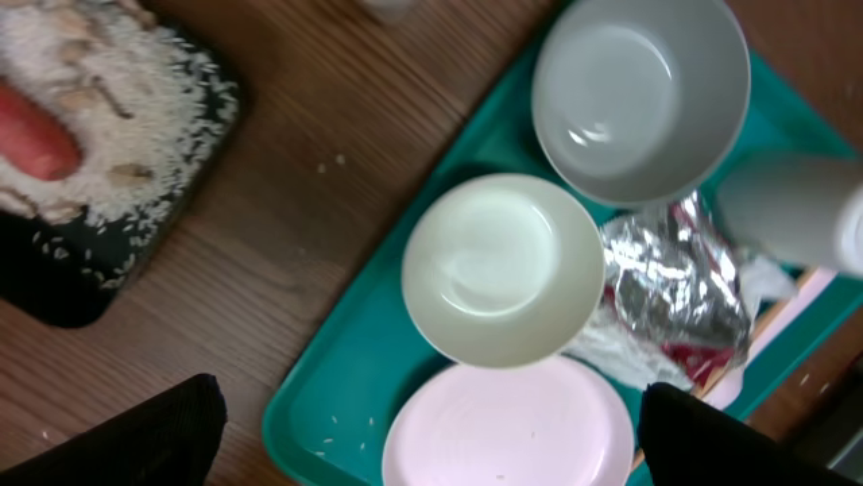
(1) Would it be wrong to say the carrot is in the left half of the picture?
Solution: no
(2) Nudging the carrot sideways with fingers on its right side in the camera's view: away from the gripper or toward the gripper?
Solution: away from the gripper
